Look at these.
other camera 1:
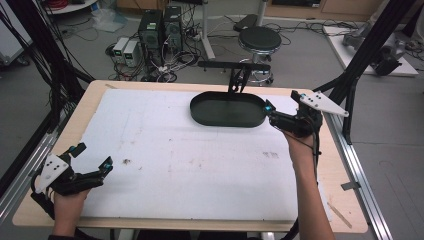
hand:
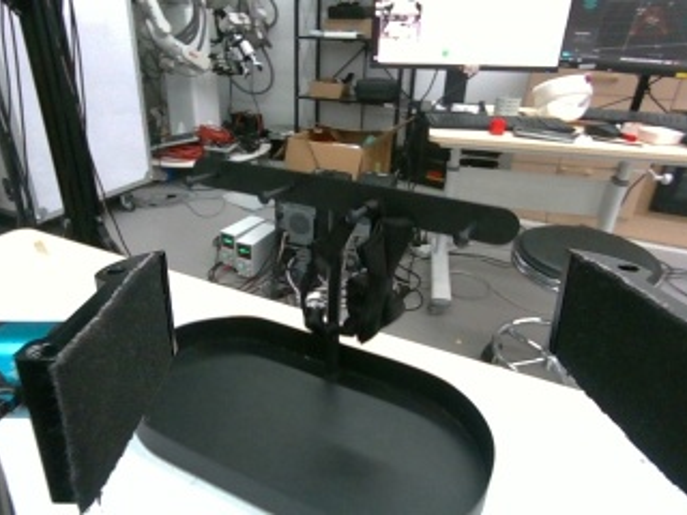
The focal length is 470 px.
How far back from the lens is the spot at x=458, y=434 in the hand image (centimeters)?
Approx. 38 cm.
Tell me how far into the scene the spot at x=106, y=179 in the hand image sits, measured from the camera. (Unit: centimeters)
Approx. 232 cm.
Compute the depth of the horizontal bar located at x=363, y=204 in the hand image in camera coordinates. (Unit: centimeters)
Approx. 31 cm.
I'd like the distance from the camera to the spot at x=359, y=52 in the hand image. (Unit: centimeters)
Approx. 322 cm.
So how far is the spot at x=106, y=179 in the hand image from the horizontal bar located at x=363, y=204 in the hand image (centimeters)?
Approx. 239 cm.
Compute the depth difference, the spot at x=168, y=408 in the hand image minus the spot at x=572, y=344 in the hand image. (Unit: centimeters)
Approx. 28 cm.
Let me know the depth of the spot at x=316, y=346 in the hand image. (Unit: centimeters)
Approx. 43 cm.
